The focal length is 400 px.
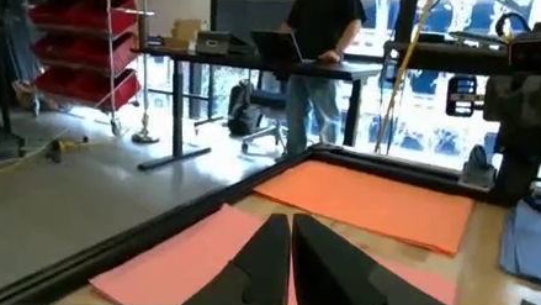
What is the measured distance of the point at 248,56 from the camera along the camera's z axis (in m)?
2.308

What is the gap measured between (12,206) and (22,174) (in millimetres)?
482

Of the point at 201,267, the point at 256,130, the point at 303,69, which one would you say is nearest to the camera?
the point at 201,267

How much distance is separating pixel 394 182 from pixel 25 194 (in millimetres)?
2199

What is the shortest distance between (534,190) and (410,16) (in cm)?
61.7

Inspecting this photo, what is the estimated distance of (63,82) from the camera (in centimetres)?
303.1

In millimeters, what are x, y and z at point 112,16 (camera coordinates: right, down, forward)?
(-1080, -925, 2704)

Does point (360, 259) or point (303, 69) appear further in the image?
point (303, 69)

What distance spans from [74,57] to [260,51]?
148.3cm

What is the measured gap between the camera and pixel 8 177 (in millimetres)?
2404

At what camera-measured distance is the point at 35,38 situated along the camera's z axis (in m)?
3.245

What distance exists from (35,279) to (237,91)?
320.8 centimetres

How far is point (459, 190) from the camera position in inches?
26.47

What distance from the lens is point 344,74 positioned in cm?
203.5

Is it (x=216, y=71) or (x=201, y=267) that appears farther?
(x=216, y=71)

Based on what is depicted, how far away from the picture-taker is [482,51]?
0.978 meters

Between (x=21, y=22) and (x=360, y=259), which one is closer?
(x=360, y=259)

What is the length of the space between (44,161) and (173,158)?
894mm

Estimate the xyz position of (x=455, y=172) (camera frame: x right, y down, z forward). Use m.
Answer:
(0.338, 0.037, 0.741)

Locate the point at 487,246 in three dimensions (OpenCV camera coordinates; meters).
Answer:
(0.274, 0.119, 0.508)

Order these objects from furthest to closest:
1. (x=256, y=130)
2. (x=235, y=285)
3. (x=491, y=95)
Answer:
1. (x=256, y=130)
2. (x=491, y=95)
3. (x=235, y=285)

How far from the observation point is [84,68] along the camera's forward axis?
9.706ft

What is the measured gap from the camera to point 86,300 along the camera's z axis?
13.48 inches
